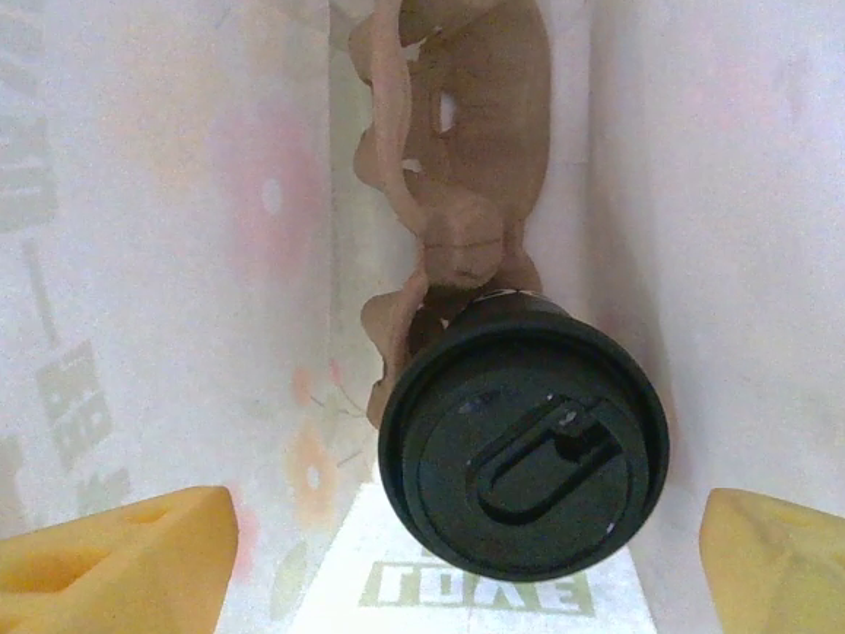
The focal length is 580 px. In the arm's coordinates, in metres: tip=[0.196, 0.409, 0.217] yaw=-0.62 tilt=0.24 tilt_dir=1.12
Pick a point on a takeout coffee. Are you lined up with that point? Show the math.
Takeout coffee: at (524, 430)
Where the gripper would land: (480, 384)
Gap right in the picture: about 0.013 m
Gap up in the picture: about -0.013 m
Picture right, in the arm's axes = (cos(yaw), sin(yaw)) = (cos(-0.62), sin(-0.62)) = (0.814, -0.581)
Picture up, in the arm's axes = (-sin(yaw), cos(yaw)) = (0.581, 0.814)
Move = gap right * picture right + gap up * picture up = 0.013 * (0.814, -0.581) + (-0.013) * (0.581, 0.814) = (0.003, -0.018) m
Goal = tip + move = (0.196, 0.409) + (0.003, -0.018) = (0.199, 0.391) m
Distance to move = sqrt(0.003^2 + (-0.018)^2) = 0.018 m
Lined up (within 0.02 m)? 0.018 < 0.02, so yes
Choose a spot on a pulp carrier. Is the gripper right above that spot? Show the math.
Pulp carrier: at (466, 152)
Where the gripper would land: (480, 384)
Gap right in the picture: about -0.009 m
Gap up in the picture: about 0.066 m
Picture right, in the arm's axes = (cos(yaw), sin(yaw)) = (cos(-0.62), sin(-0.62)) = (0.814, -0.581)
Picture up, in the arm's axes = (-sin(yaw), cos(yaw)) = (0.581, 0.814)
Move = gap right * picture right + gap up * picture up = -0.009 * (0.814, -0.581) + 0.066 * (0.581, 0.814) = (0.031, 0.059) m
Goal = tip + move = (0.196, 0.409) + (0.031, 0.059) = (0.227, 0.468) m
Distance to move = sqrt(0.031^2 + 0.059^2) = 0.067 m
Lined up (within 0.02 m)? 0.067 >= 0.02, so no
